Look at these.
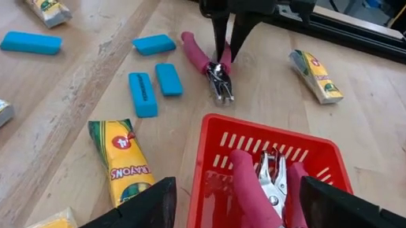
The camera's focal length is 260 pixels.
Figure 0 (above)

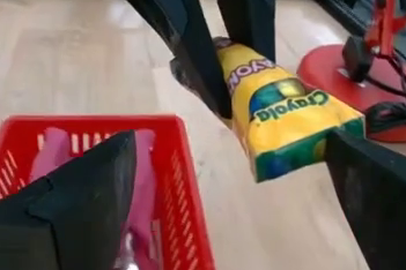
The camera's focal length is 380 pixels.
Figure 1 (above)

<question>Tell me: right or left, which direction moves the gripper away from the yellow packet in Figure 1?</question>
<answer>left</answer>
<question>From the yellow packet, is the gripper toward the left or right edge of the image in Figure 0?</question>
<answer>right</answer>
